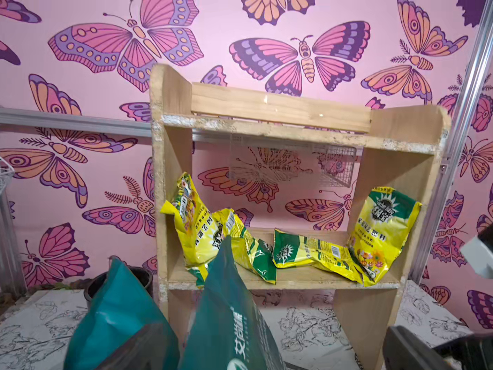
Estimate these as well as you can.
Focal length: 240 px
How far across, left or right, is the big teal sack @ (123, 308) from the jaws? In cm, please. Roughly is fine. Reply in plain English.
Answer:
Taken left-right from the claw, the big teal sack @ (123, 308) is located 13 centimetres left.
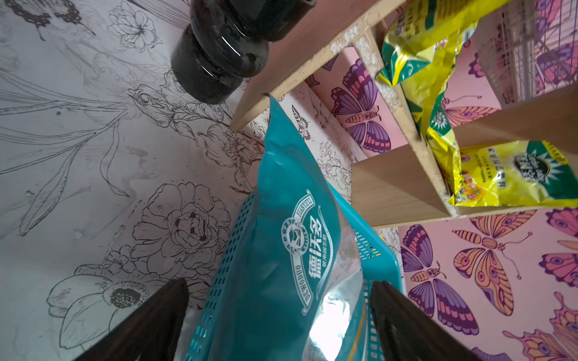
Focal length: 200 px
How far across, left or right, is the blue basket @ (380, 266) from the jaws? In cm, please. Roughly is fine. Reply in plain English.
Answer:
Taken left-right from the claw, the blue basket @ (380, 266) is located 18 centimetres right.
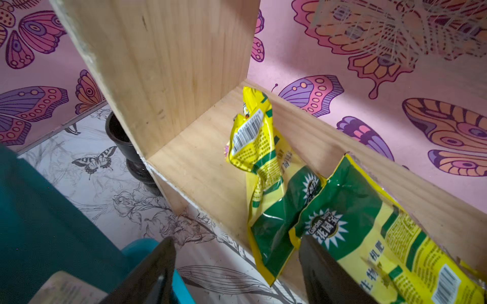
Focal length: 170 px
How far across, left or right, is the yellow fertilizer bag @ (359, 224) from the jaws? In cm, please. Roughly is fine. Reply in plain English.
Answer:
Taken left-right from the claw, the yellow fertilizer bag @ (359, 224) is located 10 centimetres right.
